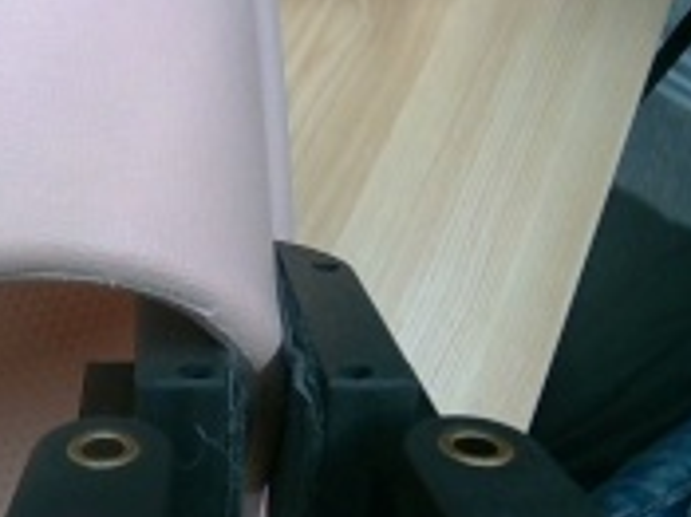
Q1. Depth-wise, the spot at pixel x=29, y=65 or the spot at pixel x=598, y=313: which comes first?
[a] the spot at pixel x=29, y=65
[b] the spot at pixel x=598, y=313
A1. [a]

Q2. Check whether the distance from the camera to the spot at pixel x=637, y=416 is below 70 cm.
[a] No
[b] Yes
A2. [b]

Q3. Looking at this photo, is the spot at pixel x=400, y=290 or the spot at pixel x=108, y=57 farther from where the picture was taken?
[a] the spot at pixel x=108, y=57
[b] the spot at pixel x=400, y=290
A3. [b]

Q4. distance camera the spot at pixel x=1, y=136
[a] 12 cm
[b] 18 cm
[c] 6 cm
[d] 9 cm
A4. [d]

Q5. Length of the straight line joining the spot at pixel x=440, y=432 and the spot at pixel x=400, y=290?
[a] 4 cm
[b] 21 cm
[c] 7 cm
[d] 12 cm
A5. [b]

